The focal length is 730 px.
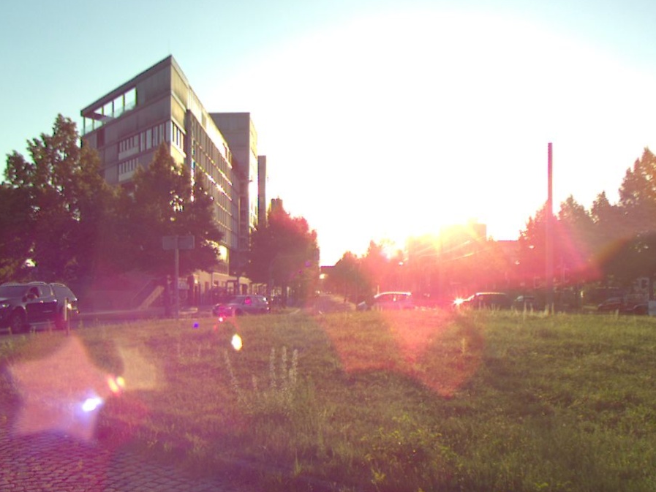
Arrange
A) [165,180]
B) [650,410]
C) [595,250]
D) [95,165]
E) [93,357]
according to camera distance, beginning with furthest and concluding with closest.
[595,250] > [165,180] > [95,165] > [93,357] > [650,410]

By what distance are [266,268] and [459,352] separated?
6658 centimetres

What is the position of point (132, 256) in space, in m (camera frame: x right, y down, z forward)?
(-13.74, 0.70, 50.31)

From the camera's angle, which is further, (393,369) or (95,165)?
(95,165)

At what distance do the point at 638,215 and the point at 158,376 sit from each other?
221 ft

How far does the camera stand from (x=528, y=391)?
8.07 m

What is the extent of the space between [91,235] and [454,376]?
39845mm

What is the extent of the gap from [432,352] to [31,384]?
22.3 feet

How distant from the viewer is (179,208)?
54.4m

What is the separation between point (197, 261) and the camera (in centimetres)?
5268

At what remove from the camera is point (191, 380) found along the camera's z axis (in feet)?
31.0

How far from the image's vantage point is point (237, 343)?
15.2m

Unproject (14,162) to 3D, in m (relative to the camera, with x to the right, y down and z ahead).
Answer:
(-20.86, -5.41, 47.08)

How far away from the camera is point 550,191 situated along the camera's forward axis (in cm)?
3777

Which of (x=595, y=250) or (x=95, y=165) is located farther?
(x=595, y=250)

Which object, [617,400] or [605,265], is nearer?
[617,400]

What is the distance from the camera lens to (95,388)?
337 inches

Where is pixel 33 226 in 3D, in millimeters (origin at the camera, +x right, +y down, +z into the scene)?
(-18757, -1177, 45013)

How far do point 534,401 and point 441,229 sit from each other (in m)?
51.0

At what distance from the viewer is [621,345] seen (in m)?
13.0

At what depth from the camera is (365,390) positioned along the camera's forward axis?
865 centimetres

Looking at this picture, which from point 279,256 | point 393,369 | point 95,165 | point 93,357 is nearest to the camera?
point 393,369

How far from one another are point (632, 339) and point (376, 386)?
749cm
